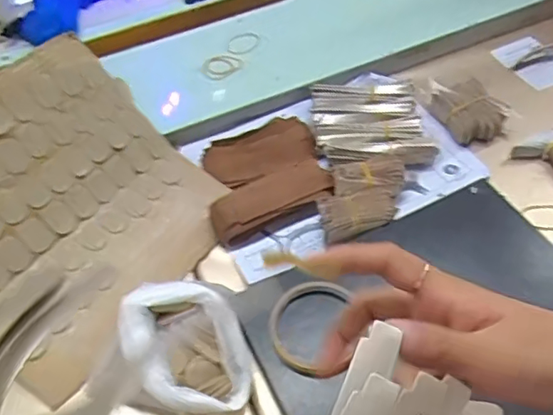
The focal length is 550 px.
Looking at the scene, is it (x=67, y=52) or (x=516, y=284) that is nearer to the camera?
(x=516, y=284)

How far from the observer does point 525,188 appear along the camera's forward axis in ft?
1.95

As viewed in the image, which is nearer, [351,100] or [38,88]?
[38,88]

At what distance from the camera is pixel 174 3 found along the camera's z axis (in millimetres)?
800

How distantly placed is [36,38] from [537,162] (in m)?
0.64

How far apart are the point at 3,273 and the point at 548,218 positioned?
54.5 centimetres

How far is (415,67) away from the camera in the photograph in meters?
0.73

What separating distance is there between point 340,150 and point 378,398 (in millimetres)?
414

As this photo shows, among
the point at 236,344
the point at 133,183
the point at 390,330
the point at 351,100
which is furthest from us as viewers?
the point at 351,100

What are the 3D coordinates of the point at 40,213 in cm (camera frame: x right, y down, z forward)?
(-23.7, 0.6, 55.2)

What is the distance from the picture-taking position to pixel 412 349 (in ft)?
0.81

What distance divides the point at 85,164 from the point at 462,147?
16.60 inches

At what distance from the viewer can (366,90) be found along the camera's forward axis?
67.8 centimetres

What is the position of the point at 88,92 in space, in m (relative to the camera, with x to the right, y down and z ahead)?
(-0.205, -0.125, 0.599)

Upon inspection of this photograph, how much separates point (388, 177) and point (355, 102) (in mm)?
130

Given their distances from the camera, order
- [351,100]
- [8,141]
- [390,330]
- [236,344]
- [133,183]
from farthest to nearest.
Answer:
1. [351,100]
2. [133,183]
3. [8,141]
4. [236,344]
5. [390,330]

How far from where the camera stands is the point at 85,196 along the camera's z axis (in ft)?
1.89

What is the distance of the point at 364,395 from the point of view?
229 mm

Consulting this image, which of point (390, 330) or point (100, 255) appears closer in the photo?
point (390, 330)

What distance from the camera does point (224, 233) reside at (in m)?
0.57

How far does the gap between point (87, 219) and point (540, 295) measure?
0.45 metres

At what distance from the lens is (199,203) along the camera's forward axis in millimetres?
607

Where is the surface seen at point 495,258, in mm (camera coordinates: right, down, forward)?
(212, 49, 538)
